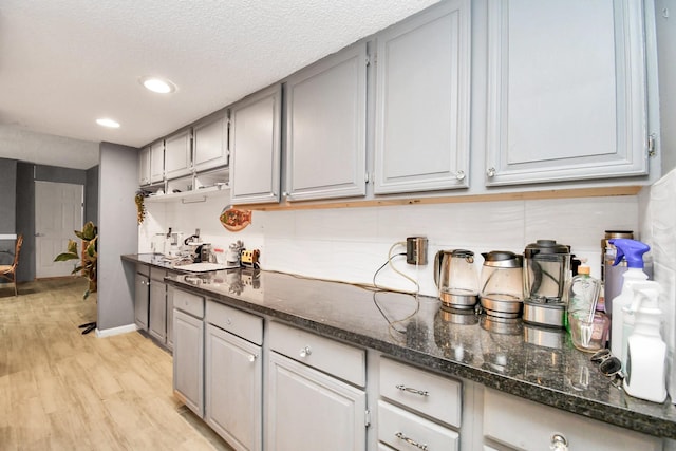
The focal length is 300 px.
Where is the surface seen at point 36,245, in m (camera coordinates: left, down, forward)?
(6.39, 0.42, 6.38)

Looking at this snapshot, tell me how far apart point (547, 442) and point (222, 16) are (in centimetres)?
190

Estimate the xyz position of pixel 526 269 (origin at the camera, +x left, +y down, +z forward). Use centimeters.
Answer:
(-74, 17, 118)

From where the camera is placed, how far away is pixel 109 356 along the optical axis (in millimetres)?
2914

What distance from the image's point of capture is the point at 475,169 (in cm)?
117

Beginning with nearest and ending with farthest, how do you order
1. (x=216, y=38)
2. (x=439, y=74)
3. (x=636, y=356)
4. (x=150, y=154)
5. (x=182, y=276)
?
(x=636, y=356) → (x=439, y=74) → (x=216, y=38) → (x=182, y=276) → (x=150, y=154)

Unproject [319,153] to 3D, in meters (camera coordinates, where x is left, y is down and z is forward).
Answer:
(0.10, -0.40, 1.69)

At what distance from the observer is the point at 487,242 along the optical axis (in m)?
1.42

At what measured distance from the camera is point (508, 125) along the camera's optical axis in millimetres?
1086

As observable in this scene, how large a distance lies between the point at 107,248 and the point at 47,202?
4.83 meters

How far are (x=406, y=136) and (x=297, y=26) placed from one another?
75 cm

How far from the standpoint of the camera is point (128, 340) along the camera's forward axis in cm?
332

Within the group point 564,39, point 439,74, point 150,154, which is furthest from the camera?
point 150,154

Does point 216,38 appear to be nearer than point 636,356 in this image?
No

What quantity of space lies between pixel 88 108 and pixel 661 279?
345cm

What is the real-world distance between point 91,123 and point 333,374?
3.18m

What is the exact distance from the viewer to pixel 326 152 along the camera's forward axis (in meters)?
1.65

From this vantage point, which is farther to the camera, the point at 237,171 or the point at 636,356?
the point at 237,171

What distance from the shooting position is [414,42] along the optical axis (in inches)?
52.2

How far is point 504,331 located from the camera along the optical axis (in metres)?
1.05

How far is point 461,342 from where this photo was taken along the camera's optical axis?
948 millimetres

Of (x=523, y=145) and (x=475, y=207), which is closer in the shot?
(x=523, y=145)

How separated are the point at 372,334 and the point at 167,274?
245cm
